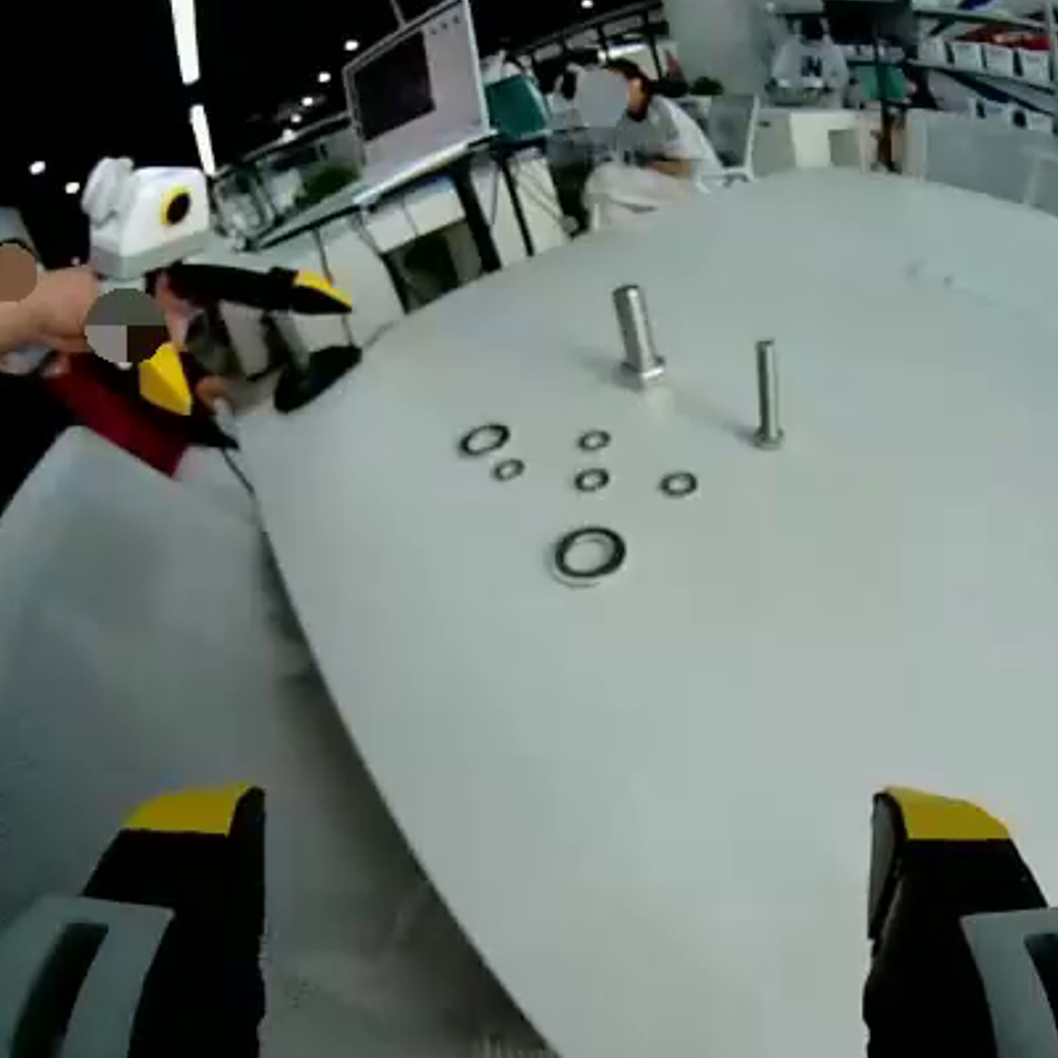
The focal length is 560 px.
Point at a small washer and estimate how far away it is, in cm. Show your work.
Pixel: (569, 540)
Edge pixels: (554, 555), (625, 555)
Apparent size = 625 - 554 = 71 px
Real size ≈ 3.3 cm
Depth = focal length · real size / apparent size = 560 · 3.3 / 71 = 26.0 cm
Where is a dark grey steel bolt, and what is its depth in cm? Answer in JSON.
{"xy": [641, 363], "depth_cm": 34.4}
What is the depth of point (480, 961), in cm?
14.5
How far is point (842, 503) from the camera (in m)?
0.234
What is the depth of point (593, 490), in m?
0.289
